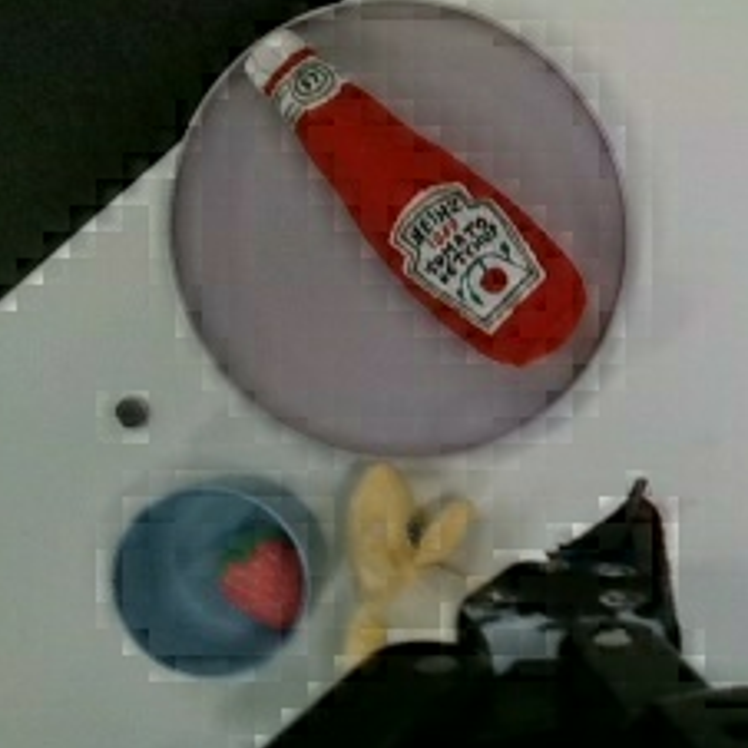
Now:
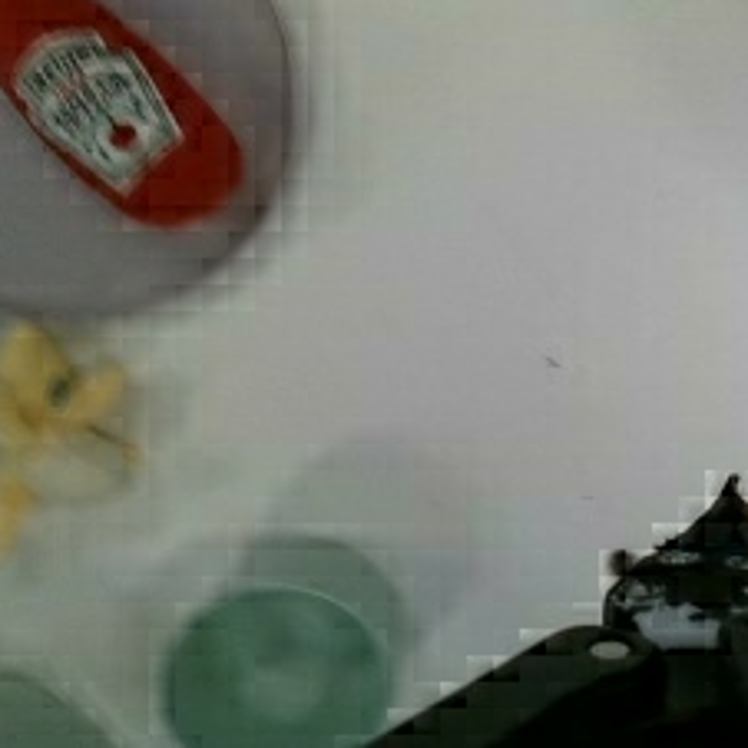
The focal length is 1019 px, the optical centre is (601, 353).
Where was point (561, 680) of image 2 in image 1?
on the gripper
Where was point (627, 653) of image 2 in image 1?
on the gripper
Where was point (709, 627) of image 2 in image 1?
on the gripper
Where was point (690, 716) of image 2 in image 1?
on the gripper
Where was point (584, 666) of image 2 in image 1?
on the gripper
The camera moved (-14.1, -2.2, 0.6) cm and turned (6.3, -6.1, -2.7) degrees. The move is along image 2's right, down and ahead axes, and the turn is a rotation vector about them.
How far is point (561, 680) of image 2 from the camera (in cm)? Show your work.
In image 1: it moves with the camera, so can't triangulate
Estimated depth ≈ 10.0 cm
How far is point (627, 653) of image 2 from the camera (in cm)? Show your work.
In image 1: it moves with the camera, so can't triangulate
Estimated depth ≈ 10.8 cm
